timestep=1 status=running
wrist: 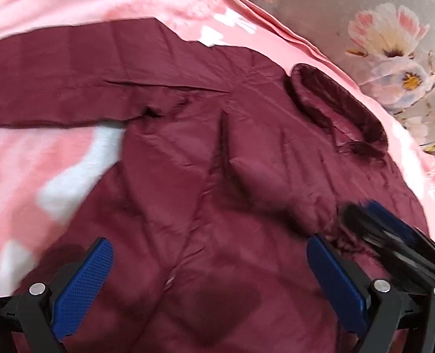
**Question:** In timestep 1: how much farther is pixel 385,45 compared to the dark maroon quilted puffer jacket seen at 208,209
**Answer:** 22.2 cm

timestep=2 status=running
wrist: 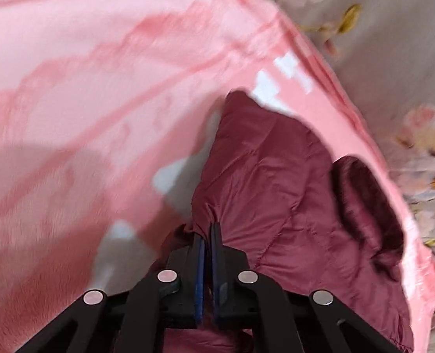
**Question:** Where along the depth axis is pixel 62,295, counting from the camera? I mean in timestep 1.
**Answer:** 6.3 cm

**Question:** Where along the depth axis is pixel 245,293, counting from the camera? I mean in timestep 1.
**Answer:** 15.4 cm

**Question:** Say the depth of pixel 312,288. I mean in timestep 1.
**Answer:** 17.9 cm

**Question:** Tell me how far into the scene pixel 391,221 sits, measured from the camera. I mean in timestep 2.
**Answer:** 34.3 cm

